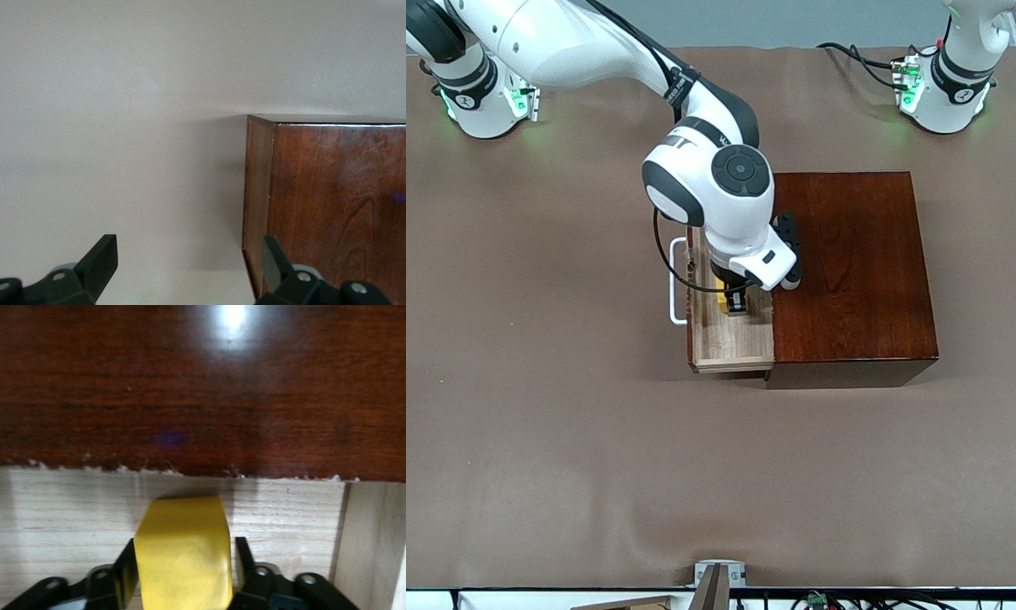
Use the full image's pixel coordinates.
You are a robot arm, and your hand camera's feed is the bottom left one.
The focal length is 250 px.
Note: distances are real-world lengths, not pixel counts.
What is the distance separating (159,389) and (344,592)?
192mm

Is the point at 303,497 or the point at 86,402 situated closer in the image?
the point at 86,402

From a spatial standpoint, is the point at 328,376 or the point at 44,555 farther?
the point at 44,555

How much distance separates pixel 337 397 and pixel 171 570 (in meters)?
0.105

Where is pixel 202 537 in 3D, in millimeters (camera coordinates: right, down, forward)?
(-1, 39, 122)

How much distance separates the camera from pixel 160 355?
0.080m

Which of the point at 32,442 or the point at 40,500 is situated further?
the point at 40,500

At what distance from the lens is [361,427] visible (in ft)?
0.287

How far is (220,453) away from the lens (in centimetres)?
8.5

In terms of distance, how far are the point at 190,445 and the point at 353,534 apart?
0.482 feet

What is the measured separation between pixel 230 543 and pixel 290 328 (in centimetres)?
9.9

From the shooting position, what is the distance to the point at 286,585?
0.110 meters

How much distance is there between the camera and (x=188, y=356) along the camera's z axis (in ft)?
0.265

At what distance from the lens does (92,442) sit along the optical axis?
81 mm

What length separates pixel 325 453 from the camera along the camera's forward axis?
0.286 ft

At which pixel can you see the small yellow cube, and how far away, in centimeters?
(184,549), 12.1 centimeters

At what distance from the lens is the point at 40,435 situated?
81mm

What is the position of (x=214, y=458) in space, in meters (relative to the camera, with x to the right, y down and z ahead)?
(0.003, 0.000, 0.085)
